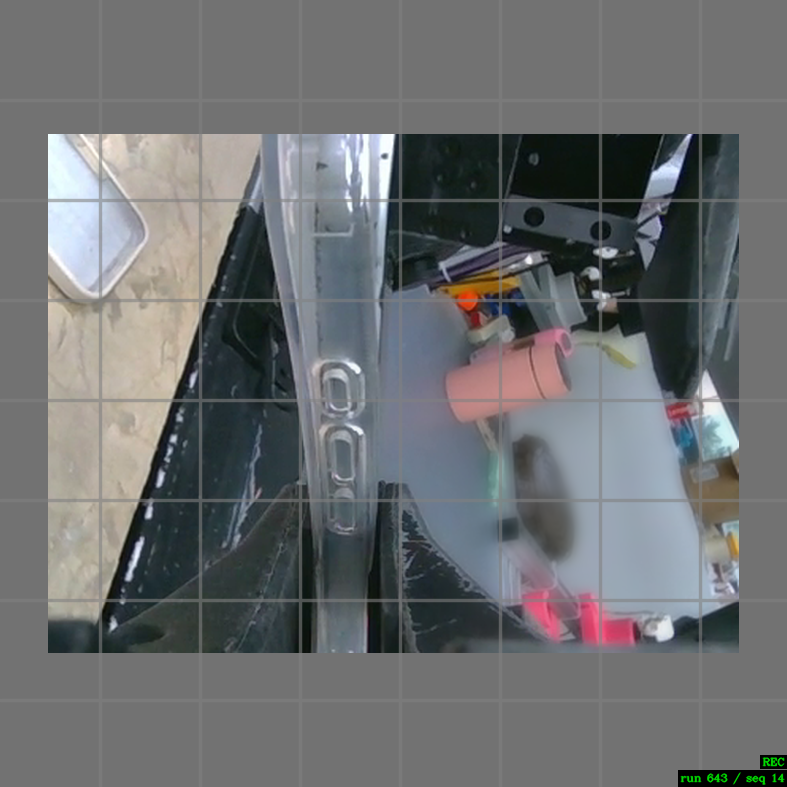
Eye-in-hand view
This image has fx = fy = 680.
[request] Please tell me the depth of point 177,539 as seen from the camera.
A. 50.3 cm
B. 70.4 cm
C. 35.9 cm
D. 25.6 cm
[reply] C
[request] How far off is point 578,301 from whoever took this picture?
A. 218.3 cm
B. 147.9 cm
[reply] B
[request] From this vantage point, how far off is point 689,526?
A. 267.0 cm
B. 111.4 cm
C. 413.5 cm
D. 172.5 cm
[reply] A
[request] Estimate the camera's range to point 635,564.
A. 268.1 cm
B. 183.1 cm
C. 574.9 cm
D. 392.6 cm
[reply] A
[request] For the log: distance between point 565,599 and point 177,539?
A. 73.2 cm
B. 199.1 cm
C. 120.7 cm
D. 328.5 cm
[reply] A
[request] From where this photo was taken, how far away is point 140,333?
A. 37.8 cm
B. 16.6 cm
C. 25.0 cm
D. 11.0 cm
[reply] A
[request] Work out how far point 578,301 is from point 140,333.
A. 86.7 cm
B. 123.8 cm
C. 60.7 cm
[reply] B
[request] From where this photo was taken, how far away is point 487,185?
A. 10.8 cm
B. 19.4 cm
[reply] B
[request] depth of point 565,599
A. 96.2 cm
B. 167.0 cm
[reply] A
